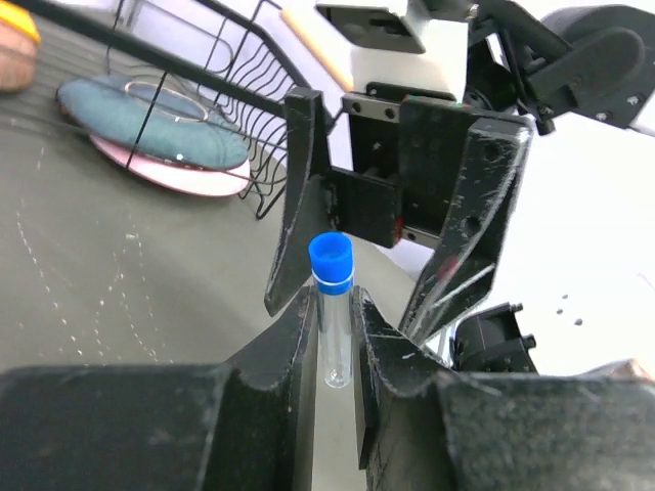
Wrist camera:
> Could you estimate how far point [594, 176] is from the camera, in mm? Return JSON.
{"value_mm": 573}
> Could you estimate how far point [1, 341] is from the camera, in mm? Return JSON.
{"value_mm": 256}
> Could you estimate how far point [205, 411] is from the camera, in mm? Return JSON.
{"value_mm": 34}
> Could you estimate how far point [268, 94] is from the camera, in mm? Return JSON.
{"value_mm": 578}
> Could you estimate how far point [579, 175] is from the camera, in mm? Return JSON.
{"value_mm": 578}
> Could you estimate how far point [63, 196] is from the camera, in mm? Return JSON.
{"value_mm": 359}
